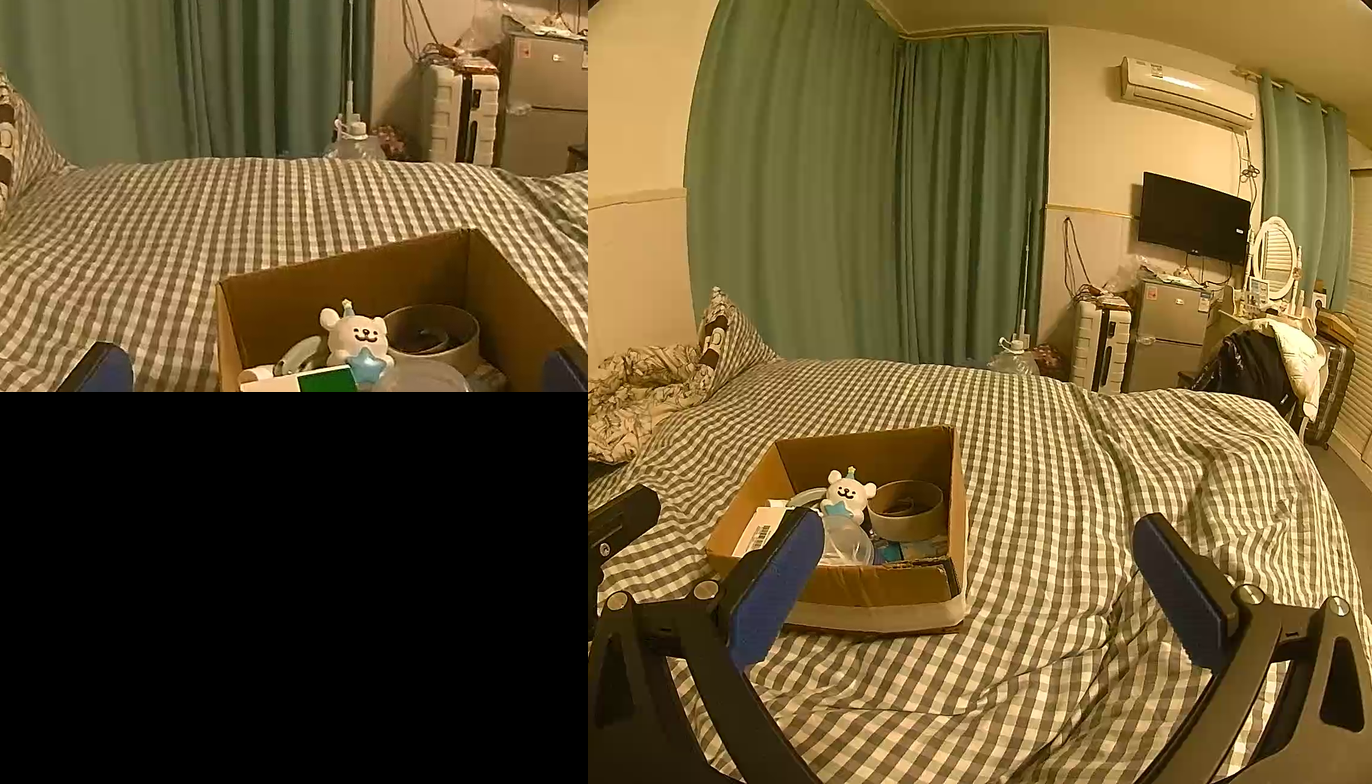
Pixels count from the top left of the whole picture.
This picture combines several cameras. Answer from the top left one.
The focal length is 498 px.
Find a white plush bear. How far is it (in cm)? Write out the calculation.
Position in the image: (352, 330)
Opposite edges: (328, 346), (386, 334)
Apparent span = √((386 − 328)² + (346 − 334)²) = 59 px
Real span ≈ 4.4 cm
Depth = focal length × real span ÷ apparent span = 498 × 4.4 ÷ 59 = 37.1 cm
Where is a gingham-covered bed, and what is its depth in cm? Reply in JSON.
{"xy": [161, 251], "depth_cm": 56.6}
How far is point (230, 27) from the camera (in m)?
2.21
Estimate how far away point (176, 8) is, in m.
2.11
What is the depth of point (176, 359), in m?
0.43
